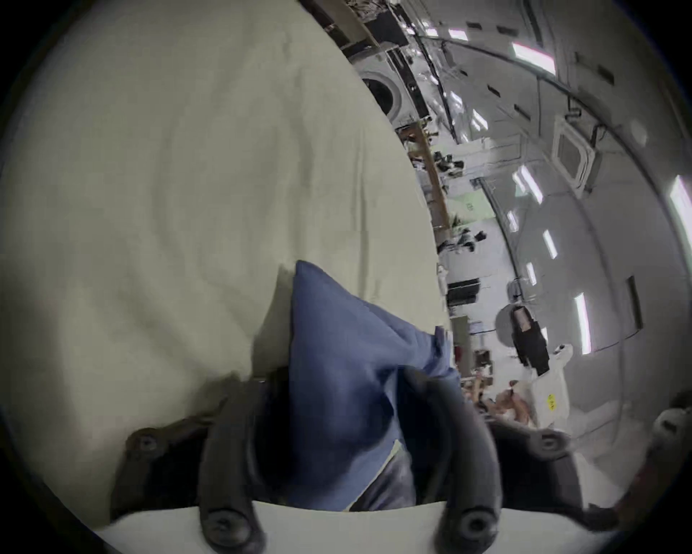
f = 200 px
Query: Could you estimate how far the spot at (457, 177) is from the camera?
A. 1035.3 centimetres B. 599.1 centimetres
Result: B
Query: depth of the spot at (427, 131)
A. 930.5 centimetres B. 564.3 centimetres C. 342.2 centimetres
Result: B
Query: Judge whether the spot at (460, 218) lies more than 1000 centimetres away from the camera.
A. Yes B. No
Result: B
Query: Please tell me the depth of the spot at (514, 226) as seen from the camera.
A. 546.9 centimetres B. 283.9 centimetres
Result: A
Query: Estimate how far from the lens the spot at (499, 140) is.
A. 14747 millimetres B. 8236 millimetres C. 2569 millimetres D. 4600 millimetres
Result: D
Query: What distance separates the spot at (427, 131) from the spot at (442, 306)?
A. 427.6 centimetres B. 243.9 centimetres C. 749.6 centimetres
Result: C
